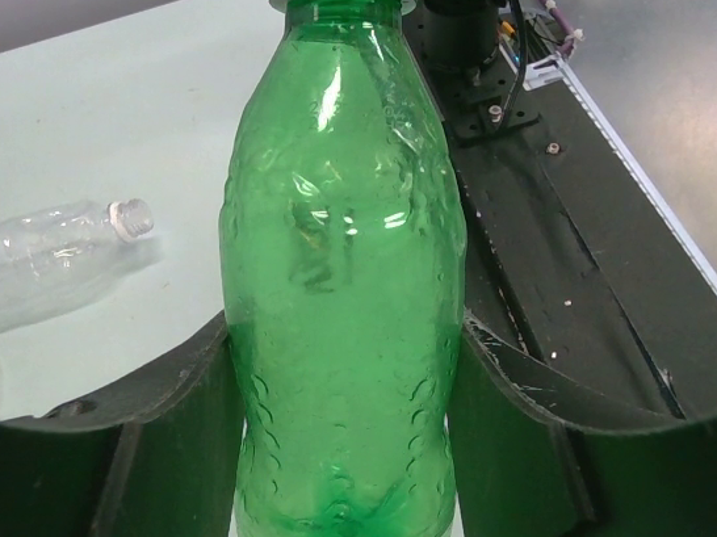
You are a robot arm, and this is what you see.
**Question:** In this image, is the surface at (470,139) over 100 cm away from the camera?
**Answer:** No.

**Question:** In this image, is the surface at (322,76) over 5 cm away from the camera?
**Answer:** Yes.

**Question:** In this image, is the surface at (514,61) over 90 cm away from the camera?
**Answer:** No.

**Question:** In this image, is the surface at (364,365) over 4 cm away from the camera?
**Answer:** Yes.

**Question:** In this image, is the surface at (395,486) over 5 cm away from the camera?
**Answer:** Yes.

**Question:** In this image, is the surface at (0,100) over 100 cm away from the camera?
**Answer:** No.

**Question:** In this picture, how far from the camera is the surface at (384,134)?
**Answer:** The surface at (384,134) appears at a camera distance of 10.1 cm.

